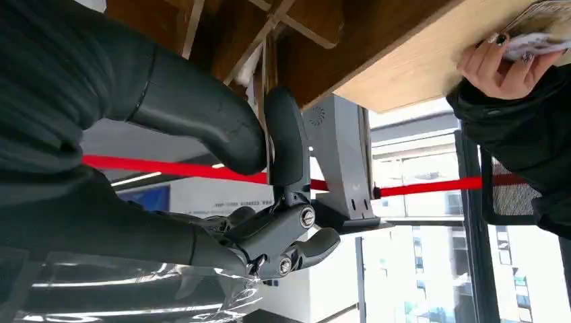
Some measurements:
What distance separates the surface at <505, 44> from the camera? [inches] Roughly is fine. About 14 in from the camera.
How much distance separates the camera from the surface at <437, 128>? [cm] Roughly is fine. Roughly 300 cm.
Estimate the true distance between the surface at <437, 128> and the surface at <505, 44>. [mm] That's roughly 2958 mm.
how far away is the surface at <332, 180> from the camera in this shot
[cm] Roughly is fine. About 126 cm.
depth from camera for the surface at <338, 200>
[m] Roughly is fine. Depth: 1.23 m.
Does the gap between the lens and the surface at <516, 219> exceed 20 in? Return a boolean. true
